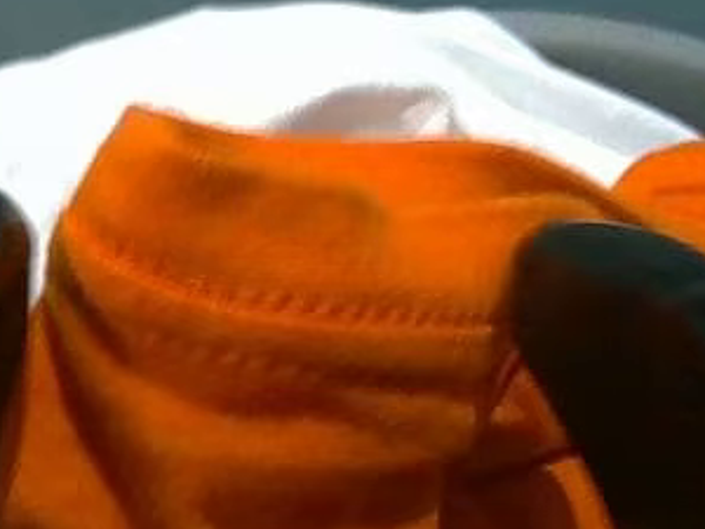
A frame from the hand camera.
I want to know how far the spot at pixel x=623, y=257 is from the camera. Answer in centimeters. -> approximately 9 cm
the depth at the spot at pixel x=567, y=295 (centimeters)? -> approximately 9 cm
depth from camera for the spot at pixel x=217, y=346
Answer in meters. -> approximately 0.09 m
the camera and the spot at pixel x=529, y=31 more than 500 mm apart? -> no
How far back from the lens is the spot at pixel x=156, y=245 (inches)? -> approximately 4 in
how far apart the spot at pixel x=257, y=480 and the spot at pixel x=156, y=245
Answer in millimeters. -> approximately 24 mm
